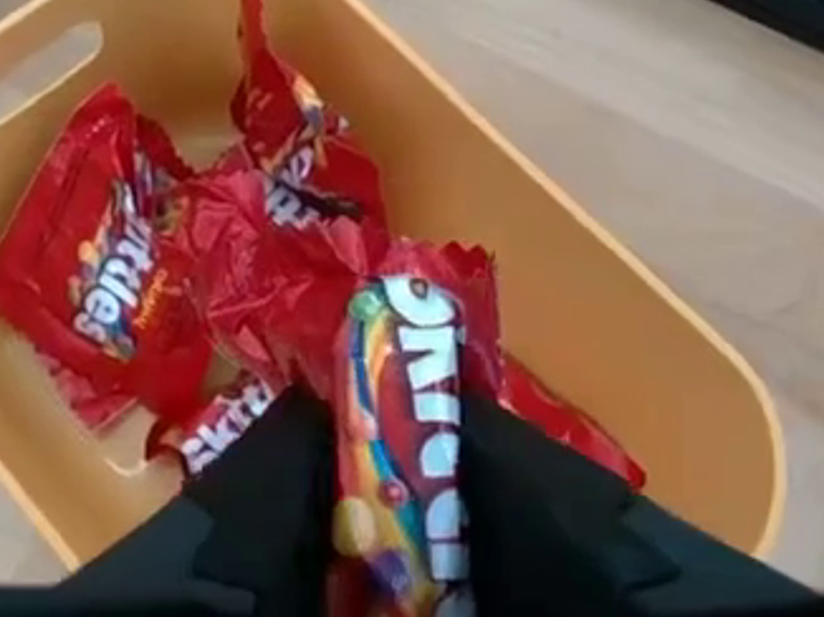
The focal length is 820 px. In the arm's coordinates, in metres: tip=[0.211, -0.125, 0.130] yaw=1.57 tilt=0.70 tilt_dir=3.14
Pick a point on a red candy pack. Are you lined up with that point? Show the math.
Red candy pack: pixel (398, 408)
Spot straight below the gripper: (389, 411)
Offset right in the picture ≈ -0.001 m
Offset up in the picture ≈ -0.004 m
Picture right, in the arm's axes = (cos(yaw), sin(yaw)) = (cos(1.57), sin(1.57)) = (0.001, 1.000)
Picture up, in the arm's axes = (-sin(yaw), cos(yaw)) = (-1.000, 0.001)
Move = offset right * picture right + offset up * picture up = -0.001 * (0.001, 1.000) + (-0.004) * (-1.000, 0.001) = (0.004, -0.001) m
Target = tip + move = (0.211, -0.125) + (0.004, -0.001) = (0.215, -0.126) m
Length of the move = sqrt(0.004^2 + (-0.001)^2) = 0.004 m
Lined up (within 0.02 m)? 0.004 < 0.02, so yes
